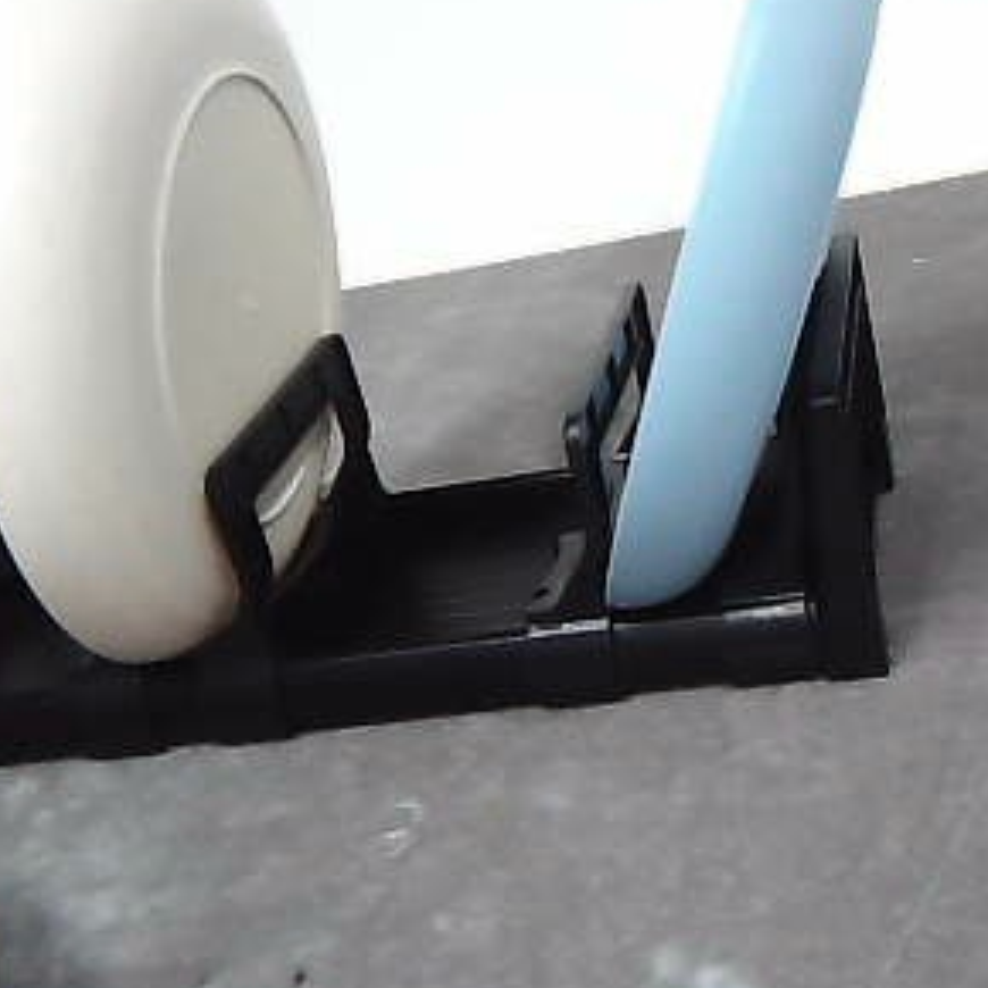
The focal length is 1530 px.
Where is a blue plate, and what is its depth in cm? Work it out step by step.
Position in the image: (754, 243)
Edge pixels: (686, 233), (814, 268)
Size in pixels = √((814 - 686)² + (268 - 233)²) = 133 px
True size ≈ 2.8 cm
Distance from the camera = focal length × true size / size in pixels = 1530 × 2.8 / 133 = 32.2 cm
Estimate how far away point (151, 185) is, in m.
0.35
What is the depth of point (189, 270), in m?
0.38
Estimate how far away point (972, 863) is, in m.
0.33
